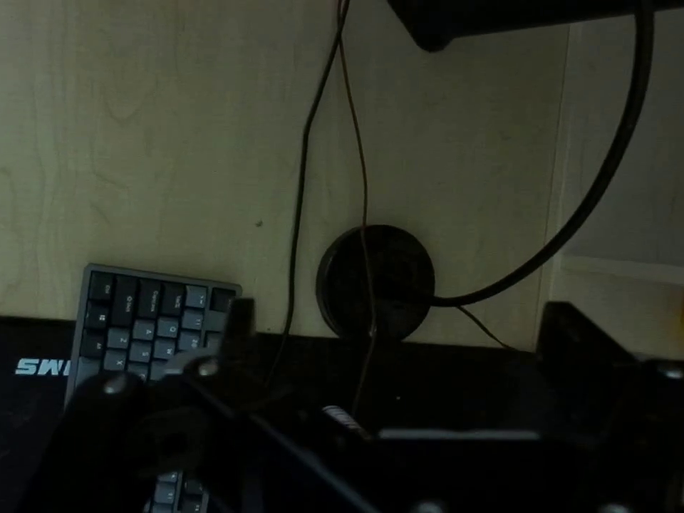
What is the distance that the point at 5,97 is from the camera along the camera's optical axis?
0.400 metres

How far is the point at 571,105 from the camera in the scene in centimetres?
58.7

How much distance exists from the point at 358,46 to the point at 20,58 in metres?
0.293

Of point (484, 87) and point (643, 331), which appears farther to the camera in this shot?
point (643, 331)

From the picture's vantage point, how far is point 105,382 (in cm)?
10.3

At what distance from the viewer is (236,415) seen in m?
0.094

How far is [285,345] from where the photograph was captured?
50.2 cm

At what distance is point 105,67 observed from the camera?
1.394ft

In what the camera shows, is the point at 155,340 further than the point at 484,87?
No

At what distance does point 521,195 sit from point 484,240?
65 mm

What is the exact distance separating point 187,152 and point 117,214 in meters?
0.082

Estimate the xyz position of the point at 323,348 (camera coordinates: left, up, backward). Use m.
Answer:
(0.019, -0.092, -0.517)

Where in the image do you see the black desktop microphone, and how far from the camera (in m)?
[402, 263], 0.517 m

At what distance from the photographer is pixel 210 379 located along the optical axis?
10.9cm

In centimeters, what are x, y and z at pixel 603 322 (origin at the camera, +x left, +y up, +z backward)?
(-29.8, -7.6, -62.2)

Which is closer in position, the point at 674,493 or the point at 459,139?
the point at 674,493

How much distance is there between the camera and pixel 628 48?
0.604 metres

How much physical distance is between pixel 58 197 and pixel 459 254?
1.279 feet

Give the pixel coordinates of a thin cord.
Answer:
(364,175)
